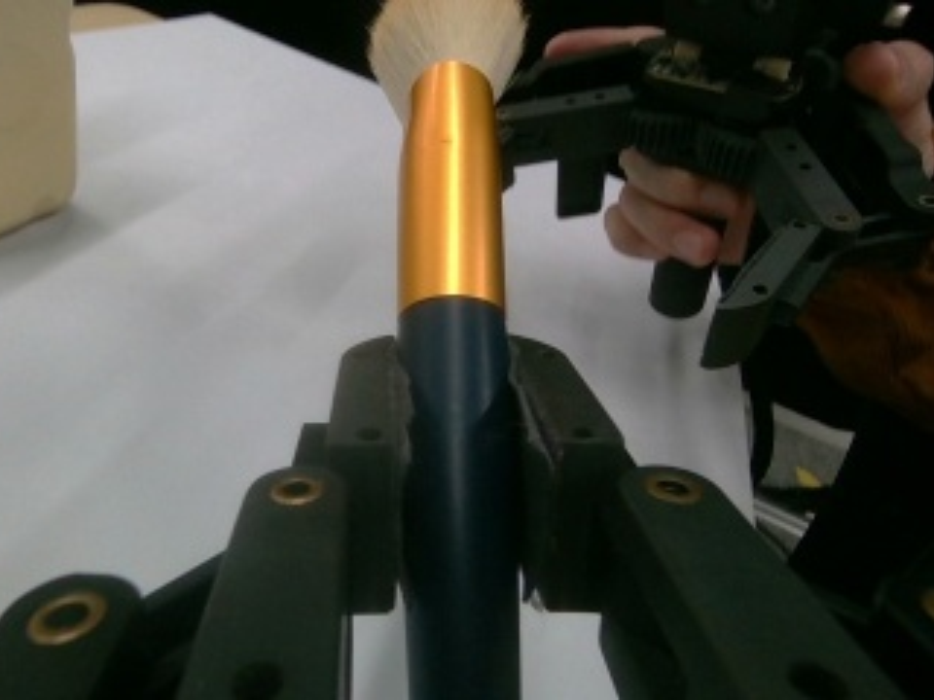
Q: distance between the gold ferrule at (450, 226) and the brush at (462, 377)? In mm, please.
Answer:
About 22 millimetres.
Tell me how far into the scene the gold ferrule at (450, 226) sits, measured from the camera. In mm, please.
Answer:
The gold ferrule at (450, 226) sits about 89 millimetres away.
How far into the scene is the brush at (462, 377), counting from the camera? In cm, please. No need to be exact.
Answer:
8 centimetres or so.
